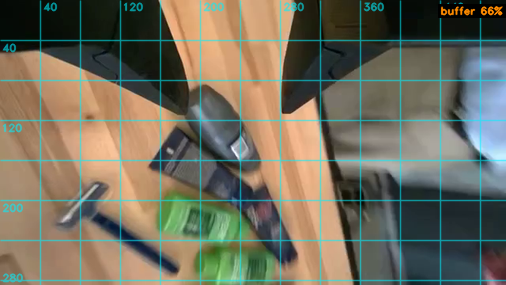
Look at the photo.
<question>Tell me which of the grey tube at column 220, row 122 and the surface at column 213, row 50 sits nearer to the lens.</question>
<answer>grey tube at column 220, row 122</answer>
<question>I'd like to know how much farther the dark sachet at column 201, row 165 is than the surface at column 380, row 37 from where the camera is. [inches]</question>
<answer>8.2</answer>
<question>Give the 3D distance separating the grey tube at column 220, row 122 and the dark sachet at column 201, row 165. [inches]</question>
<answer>1.8</answer>
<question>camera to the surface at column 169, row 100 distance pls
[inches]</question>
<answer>3.5</answer>
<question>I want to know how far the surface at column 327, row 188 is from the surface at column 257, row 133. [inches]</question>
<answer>6.3</answer>
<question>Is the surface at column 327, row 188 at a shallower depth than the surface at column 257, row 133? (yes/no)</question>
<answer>no</answer>
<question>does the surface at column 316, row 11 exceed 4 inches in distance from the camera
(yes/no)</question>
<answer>no</answer>
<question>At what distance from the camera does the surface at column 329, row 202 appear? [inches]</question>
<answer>16.0</answer>
